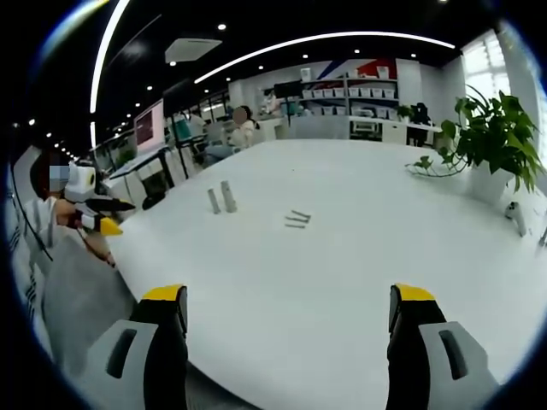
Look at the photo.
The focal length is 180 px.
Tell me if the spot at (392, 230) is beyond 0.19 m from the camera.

yes

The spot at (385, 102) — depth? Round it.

364 cm

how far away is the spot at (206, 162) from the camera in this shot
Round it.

228 cm

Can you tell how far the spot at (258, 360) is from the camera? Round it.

15 cm

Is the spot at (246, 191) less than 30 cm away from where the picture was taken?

no

